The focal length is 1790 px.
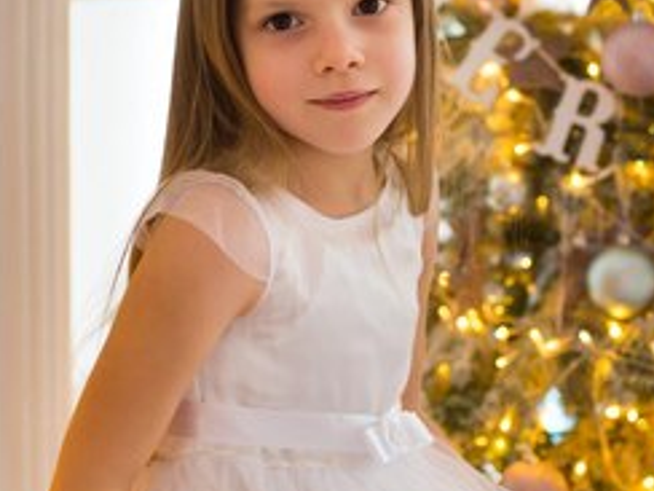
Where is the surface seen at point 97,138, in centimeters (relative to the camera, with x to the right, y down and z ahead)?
(-44, -21, 347)

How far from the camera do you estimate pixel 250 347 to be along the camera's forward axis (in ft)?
4.33

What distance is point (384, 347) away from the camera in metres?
1.40

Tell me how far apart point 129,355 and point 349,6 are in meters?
0.29

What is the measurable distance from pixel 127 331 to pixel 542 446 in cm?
137

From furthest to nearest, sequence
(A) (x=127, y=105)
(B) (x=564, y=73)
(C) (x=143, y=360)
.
(A) (x=127, y=105)
(B) (x=564, y=73)
(C) (x=143, y=360)

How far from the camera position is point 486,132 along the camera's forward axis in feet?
8.09

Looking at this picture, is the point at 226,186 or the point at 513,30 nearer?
the point at 226,186

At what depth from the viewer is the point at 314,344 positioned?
4.40 ft

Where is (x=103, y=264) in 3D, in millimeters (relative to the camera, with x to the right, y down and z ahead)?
(-446, 37, 3580)

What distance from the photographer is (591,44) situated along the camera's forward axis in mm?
2440

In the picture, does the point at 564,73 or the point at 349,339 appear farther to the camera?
the point at 564,73

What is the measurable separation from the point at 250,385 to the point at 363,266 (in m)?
0.13

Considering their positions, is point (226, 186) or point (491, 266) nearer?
point (226, 186)

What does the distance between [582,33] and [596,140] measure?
175 mm

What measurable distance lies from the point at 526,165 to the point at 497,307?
0.20m

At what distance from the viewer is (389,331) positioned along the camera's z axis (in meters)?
1.40

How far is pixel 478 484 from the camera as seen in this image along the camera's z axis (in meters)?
1.43

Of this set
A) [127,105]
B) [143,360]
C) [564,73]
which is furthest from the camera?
[127,105]

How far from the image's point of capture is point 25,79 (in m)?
1.76

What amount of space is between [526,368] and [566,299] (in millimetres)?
110

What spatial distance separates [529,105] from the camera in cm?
245

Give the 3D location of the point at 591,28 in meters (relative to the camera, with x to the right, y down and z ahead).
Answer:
(0.36, -0.30, 2.43)
